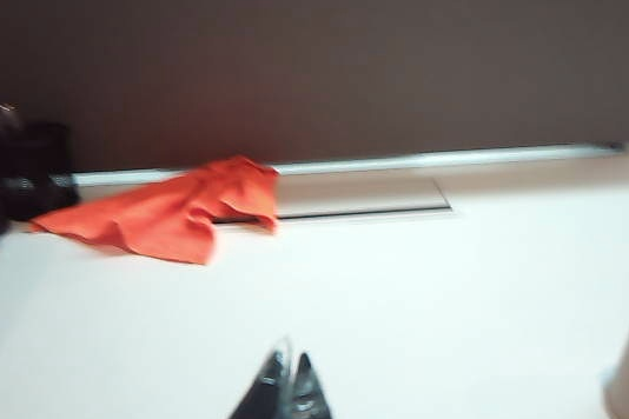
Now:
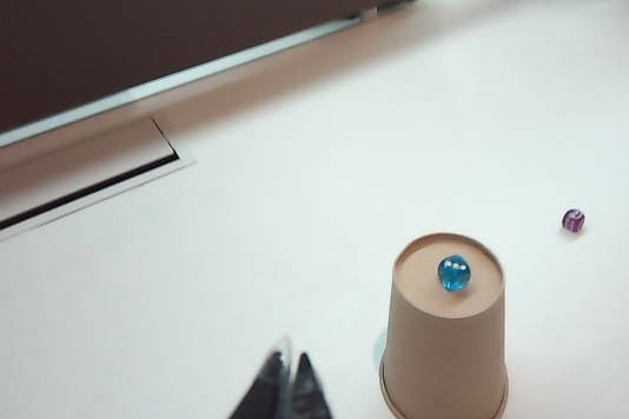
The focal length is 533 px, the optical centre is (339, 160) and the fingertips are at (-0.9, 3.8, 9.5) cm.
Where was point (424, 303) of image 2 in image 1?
out of view
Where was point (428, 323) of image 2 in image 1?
out of view
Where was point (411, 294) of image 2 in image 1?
out of view
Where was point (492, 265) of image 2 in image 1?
out of view
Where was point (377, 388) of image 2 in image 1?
[603, 406]
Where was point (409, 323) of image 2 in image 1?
out of view
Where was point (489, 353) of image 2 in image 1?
out of view
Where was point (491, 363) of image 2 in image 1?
out of view
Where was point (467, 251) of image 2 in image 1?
out of view
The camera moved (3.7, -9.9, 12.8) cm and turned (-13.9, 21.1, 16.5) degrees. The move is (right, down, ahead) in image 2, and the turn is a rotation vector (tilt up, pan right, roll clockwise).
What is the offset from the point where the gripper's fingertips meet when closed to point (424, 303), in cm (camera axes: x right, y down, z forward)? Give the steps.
Match in image 1: out of view, so can't triangulate
Depth by eye ≈ 24.4 cm
Right of the camera = (x − centre x) × depth ÷ focal length = (424 − 339) × 24.4 ÷ 533 = 3.9 cm
Down from the camera = (y − centre y) × depth ÷ focal length = (303 − 160) × 24.4 ÷ 533 = 6.5 cm
From the fingertips = (right, down, depth) − fingertips = (3.9, 6.5, 24.4) − (-0.9, 3.8, 9.5) = (4.8, 2.7, 14.9) cm
Between the fingers? no
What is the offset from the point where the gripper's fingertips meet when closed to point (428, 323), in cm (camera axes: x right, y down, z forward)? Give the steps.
Match in image 1: out of view, so can't triangulate
Depth by eye ≈ 24.4 cm
Right of the camera = (x − centre x) × depth ÷ focal length = (428 − 339) × 24.4 ÷ 533 = 4.1 cm
Down from the camera = (y − centre y) × depth ÷ focal length = (323 − 160) × 24.4 ÷ 533 = 7.5 cm
From the fingertips = (right, down, depth) − fingertips = (4.1, 7.5, 24.4) − (-0.9, 3.8, 9.5) = (5.0, 3.7, 14.9) cm
Between the fingers? no
